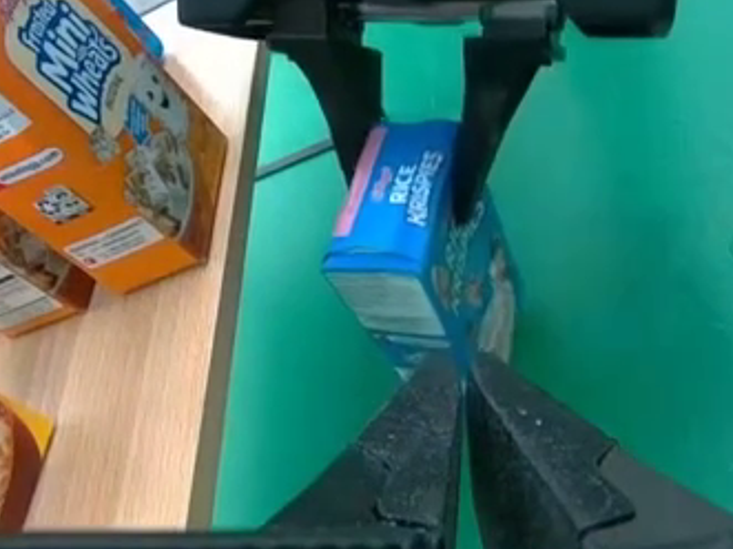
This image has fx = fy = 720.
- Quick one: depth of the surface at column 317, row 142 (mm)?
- About 541 millimetres
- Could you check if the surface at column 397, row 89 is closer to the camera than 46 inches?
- Yes
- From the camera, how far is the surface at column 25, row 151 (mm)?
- About 222 millimetres
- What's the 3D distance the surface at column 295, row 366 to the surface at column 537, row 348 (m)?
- About 0.148 metres
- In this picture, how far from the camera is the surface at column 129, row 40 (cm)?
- About 27.0 centimetres
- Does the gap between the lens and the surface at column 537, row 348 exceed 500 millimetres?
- No
